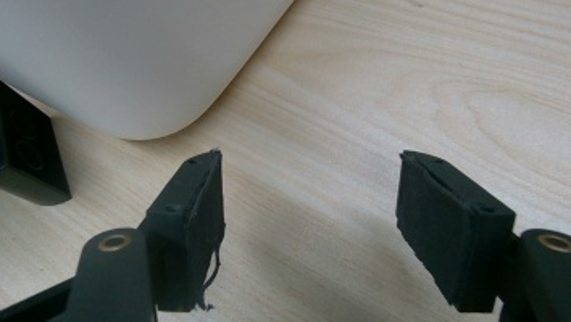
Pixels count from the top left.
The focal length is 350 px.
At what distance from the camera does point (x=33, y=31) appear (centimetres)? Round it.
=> Seen from the camera, point (x=33, y=31) lies at a depth of 9 cm.
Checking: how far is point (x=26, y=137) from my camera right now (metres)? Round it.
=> From where the picture was taken, point (x=26, y=137) is about 0.13 m away.
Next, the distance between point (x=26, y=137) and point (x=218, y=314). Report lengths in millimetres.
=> Measured in 3D, the distance from point (x=26, y=137) to point (x=218, y=314) is 98 mm.
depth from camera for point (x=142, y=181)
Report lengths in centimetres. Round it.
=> The range from the camera to point (x=142, y=181) is 14 cm.
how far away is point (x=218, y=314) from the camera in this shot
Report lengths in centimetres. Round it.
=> The z-distance from the camera to point (x=218, y=314) is 11 cm.
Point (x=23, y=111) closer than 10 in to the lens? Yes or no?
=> yes
